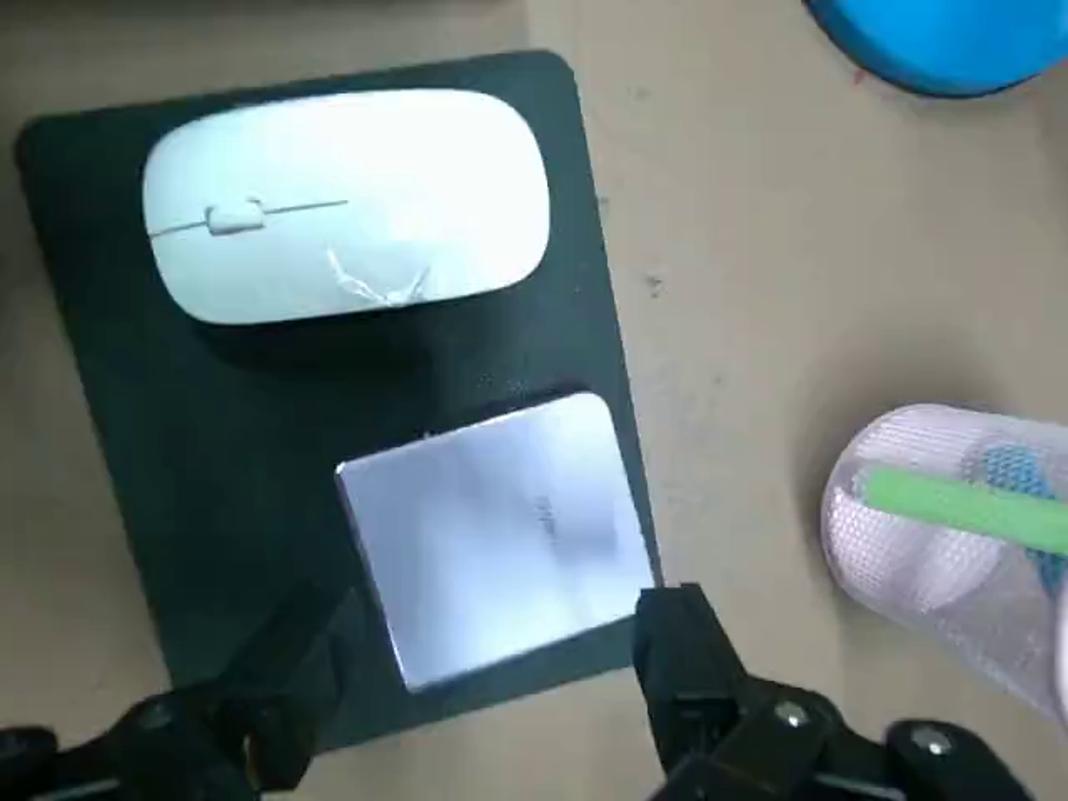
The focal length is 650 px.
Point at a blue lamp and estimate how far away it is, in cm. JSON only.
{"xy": [947, 49], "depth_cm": 21.2}
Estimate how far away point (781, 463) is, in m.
0.229
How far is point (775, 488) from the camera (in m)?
0.230
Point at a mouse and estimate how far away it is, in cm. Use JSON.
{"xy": [391, 199], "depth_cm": 17.3}
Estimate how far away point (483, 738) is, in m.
0.221
